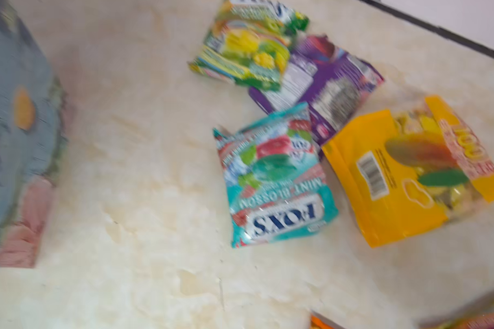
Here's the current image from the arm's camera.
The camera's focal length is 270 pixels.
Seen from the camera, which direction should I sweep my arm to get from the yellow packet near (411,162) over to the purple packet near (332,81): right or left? left
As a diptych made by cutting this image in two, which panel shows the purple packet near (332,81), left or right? right
